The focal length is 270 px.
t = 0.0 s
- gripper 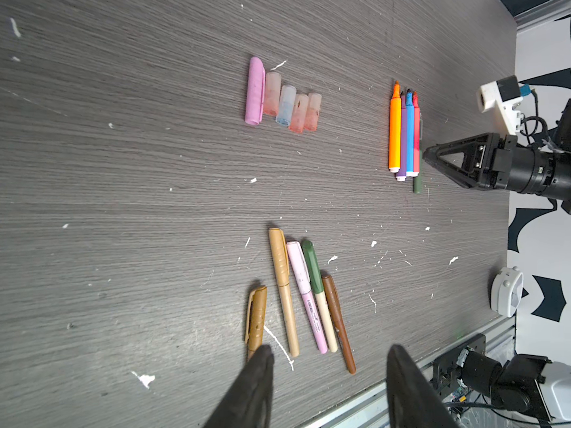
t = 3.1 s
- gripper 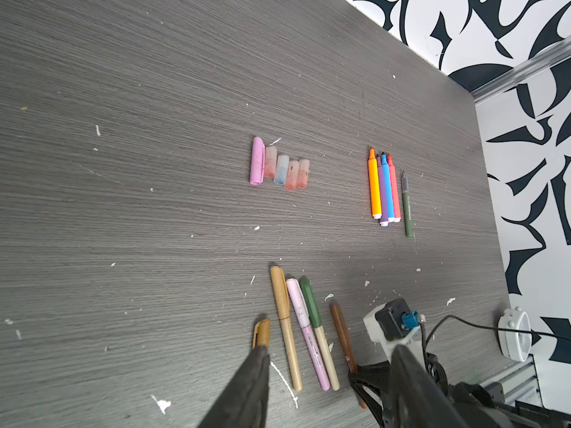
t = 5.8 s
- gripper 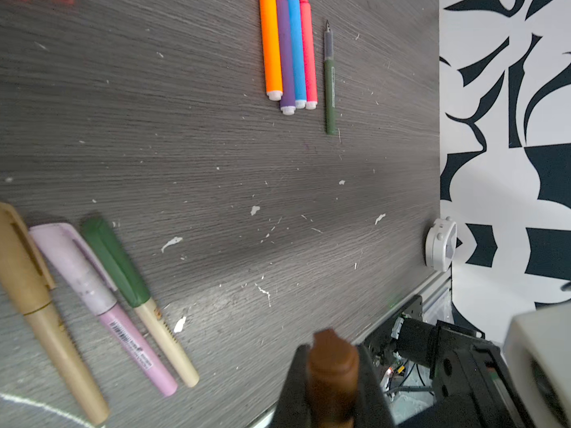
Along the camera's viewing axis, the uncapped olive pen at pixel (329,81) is 0.317 meters out.
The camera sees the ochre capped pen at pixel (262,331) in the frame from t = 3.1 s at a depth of 0.314 meters.
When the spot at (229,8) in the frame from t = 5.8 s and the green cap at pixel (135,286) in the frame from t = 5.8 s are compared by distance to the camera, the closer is the green cap at pixel (135,286) in the frame from t = 5.8 s.
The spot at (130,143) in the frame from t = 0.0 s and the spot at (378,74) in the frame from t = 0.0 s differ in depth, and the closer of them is the spot at (130,143) in the frame from t = 0.0 s.
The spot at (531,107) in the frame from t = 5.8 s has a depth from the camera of 0.489 meters.
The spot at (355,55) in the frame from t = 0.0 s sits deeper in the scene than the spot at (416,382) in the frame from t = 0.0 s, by 0.269 meters.
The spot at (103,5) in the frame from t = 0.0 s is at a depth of 0.219 meters.
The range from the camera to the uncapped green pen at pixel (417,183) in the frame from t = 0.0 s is 0.412 meters.
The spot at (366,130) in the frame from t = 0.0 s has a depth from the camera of 0.355 meters.
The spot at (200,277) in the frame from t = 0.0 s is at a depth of 0.261 meters.
